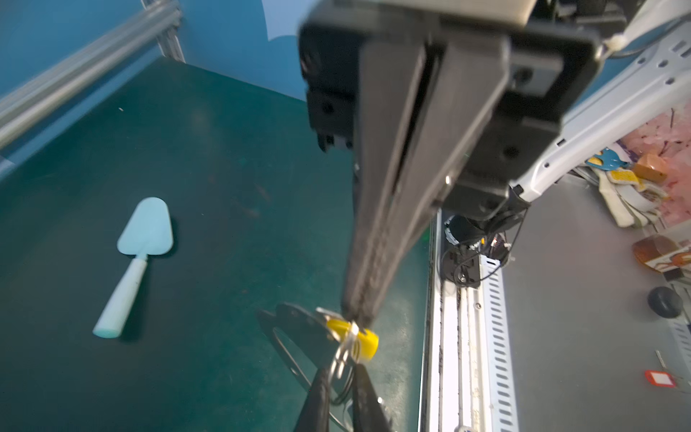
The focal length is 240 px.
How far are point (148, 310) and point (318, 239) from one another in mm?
262

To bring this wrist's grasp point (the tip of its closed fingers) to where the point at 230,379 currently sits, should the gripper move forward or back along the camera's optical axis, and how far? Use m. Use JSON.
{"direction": "forward", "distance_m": 0.219}

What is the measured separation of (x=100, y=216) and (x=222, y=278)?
0.222 metres

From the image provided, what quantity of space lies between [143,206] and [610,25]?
0.528 meters

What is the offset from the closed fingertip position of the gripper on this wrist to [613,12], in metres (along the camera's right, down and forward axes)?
(0.156, -0.174, 0.045)

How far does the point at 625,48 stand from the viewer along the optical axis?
15.5 centimetres

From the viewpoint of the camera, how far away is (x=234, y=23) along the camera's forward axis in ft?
1.780

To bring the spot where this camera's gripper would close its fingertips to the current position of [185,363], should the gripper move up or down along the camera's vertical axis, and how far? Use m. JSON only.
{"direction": "down", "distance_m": 0.095}

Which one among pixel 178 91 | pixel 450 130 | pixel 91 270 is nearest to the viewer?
pixel 450 130

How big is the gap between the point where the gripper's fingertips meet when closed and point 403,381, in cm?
30.0

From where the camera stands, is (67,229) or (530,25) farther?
(67,229)

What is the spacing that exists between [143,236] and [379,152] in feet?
1.411

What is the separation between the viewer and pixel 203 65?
617mm

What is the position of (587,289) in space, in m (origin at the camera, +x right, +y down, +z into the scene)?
(0.482, 0.084, 0.468)

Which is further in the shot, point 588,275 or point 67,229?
point 588,275

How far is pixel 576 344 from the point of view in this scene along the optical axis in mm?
411

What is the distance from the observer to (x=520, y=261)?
1.552ft

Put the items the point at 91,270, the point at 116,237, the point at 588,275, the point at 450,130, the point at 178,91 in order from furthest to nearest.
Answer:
the point at 178,91 > the point at 588,275 > the point at 116,237 > the point at 91,270 > the point at 450,130

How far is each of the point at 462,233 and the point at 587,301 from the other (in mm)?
281

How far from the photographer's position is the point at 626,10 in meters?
0.140

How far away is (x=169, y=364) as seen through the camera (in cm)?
31.1

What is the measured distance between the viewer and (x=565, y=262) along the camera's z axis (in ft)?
1.606

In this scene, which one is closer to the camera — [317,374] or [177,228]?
[317,374]

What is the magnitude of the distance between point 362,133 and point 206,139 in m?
0.528

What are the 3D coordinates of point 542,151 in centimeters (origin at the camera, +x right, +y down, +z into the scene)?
(7.2, -3.0, 8.6)

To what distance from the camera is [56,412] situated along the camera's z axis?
273 millimetres

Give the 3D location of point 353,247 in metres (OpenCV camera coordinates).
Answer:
(0.004, 0.002, 0.073)
